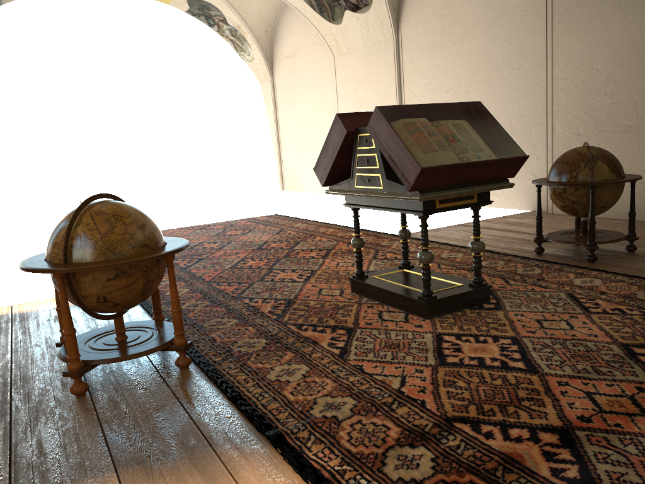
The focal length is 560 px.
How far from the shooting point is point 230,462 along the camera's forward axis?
10.1 ft

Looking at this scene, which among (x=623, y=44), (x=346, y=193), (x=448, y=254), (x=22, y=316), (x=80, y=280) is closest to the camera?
(x=80, y=280)

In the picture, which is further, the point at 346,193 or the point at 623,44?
the point at 623,44

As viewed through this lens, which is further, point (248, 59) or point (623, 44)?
point (248, 59)

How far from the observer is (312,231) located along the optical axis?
35.6 ft

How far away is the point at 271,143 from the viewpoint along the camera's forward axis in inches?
864

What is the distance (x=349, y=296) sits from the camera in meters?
6.11

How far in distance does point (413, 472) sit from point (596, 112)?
29.1 ft

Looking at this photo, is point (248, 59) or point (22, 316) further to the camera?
point (248, 59)

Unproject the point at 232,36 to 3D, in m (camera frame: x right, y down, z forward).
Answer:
(-3.37, -8.11, 20.94)

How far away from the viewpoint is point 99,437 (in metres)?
3.50

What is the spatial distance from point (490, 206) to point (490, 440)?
998 cm

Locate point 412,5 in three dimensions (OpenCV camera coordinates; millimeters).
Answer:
(2196, -6003, 13570)

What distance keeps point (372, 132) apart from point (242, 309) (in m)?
2.32

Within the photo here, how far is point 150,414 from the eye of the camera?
147 inches

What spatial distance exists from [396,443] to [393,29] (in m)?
13.0

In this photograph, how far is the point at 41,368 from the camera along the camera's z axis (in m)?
4.78

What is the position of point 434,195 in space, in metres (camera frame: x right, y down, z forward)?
(0.96, -0.50, 4.77)

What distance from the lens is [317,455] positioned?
304 centimetres

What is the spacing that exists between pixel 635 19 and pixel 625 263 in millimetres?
4619

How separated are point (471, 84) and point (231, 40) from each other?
12056 millimetres

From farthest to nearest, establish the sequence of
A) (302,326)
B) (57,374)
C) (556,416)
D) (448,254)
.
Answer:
(448,254)
(302,326)
(57,374)
(556,416)

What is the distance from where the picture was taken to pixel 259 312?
18.9 ft
